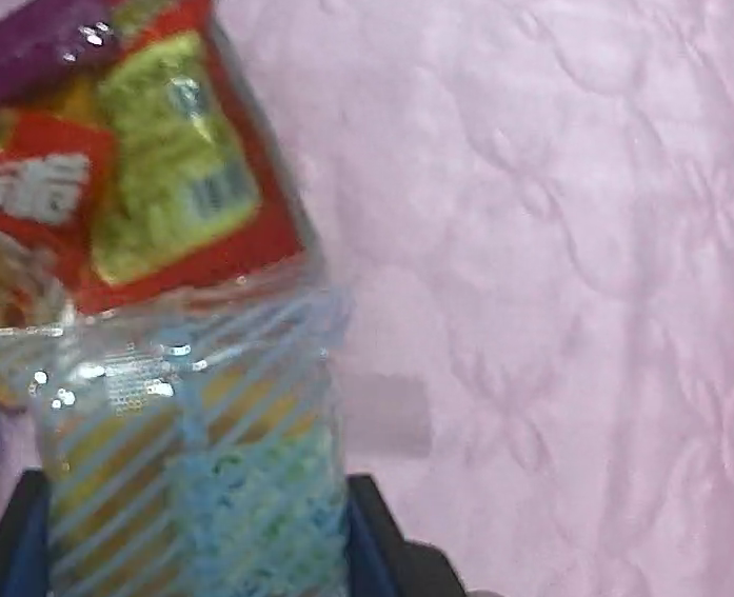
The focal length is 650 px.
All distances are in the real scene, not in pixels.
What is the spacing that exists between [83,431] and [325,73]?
0.509 feet

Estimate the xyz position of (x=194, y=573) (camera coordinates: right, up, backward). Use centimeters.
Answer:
(-2.4, -4.0, -8.6)

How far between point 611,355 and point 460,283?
50 millimetres

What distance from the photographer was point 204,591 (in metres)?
0.087

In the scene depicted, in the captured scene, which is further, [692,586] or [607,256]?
[607,256]

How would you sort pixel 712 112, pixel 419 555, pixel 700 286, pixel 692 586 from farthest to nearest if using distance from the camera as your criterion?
pixel 712 112
pixel 700 286
pixel 692 586
pixel 419 555

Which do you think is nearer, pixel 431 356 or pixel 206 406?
pixel 206 406

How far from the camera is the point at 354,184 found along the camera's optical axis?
0.193m

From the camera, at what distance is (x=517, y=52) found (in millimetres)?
213

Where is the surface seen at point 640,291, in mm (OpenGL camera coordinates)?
(85, 3, -186)

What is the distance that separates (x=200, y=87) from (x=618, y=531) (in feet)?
0.572

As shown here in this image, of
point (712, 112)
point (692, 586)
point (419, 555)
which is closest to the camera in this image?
point (419, 555)

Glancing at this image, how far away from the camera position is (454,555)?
161 millimetres

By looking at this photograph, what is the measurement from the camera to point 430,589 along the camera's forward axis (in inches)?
3.19

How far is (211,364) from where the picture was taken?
9.2cm

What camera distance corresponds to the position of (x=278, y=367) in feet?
0.316

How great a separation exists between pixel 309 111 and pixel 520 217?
7.4cm

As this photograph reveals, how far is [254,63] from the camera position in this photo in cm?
20.7

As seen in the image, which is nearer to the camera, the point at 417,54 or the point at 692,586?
the point at 692,586

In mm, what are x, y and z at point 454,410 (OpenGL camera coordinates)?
(24, -30, -173)

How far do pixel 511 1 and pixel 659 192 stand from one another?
0.088 meters

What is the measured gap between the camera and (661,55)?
21.7cm

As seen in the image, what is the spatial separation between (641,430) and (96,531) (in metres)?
0.148
